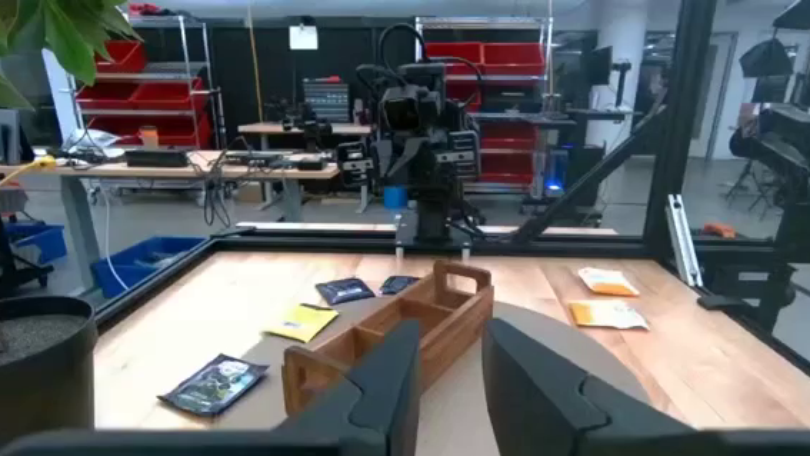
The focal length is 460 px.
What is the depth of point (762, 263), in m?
0.73
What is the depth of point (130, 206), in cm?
407.2
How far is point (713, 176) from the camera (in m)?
3.87
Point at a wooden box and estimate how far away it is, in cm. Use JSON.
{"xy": [453, 312], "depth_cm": 45.2}
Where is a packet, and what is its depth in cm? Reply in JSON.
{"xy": [605, 280], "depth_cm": 65.3}
